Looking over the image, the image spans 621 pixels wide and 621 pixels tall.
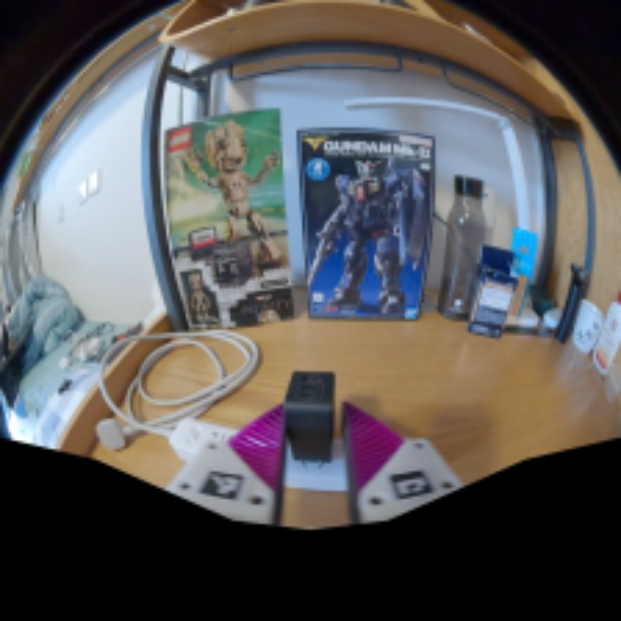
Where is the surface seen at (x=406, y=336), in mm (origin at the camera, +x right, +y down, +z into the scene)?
(148, 42, 357)

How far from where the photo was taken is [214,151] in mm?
288

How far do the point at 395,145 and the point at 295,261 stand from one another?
338 mm

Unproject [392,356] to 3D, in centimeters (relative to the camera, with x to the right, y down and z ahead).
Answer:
(11.2, 6.5, 31.9)

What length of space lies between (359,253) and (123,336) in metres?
0.780

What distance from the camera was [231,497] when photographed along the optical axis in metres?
0.061

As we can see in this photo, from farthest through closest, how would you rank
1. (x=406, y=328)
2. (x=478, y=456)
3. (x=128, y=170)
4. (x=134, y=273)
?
1. (x=134, y=273)
2. (x=128, y=170)
3. (x=406, y=328)
4. (x=478, y=456)

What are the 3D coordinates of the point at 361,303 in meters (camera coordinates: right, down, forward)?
(0.082, -0.010, 0.388)

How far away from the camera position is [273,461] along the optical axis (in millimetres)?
88

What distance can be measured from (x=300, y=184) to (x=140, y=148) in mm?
565

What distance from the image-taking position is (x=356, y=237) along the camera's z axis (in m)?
0.332

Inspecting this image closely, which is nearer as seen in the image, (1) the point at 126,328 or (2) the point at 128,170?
(2) the point at 128,170

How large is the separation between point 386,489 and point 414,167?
34.6cm

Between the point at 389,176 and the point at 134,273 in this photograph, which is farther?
the point at 134,273

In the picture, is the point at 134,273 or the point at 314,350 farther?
the point at 134,273

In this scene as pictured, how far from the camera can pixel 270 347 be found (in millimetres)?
354

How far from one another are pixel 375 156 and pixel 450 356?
11.66 inches

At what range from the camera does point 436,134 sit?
0.361 metres

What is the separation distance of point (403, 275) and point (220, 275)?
0.942ft

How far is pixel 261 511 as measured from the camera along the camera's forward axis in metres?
0.056

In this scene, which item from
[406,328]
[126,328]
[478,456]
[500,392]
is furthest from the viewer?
[126,328]

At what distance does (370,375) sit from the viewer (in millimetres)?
291

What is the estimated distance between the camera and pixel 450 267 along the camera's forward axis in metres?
0.359
